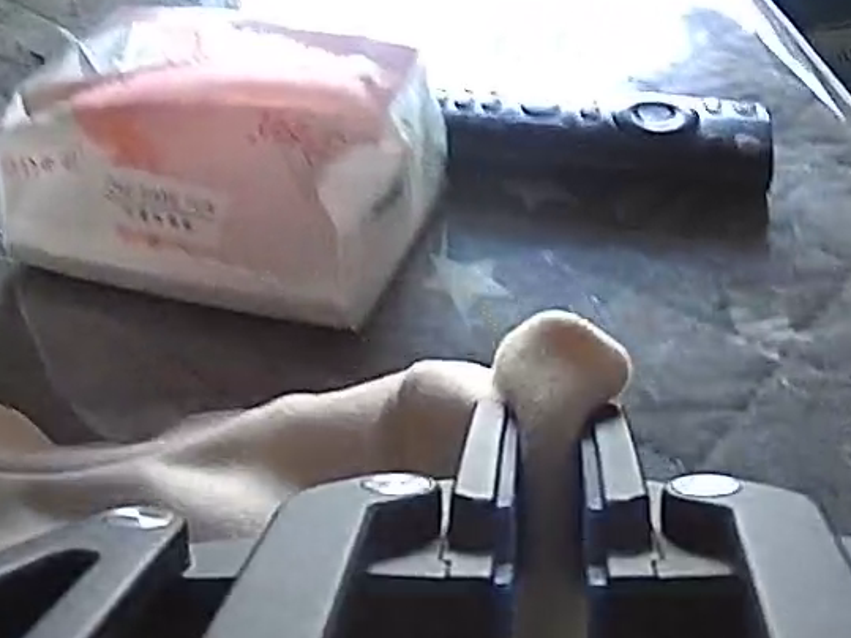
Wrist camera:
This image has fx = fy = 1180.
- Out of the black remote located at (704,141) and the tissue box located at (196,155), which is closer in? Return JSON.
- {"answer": "tissue box"}
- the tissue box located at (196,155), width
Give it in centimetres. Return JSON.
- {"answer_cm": 8.3}
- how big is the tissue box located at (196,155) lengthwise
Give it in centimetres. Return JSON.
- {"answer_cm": 13.1}
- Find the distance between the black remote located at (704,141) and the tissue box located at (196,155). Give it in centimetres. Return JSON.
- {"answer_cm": 16.6}
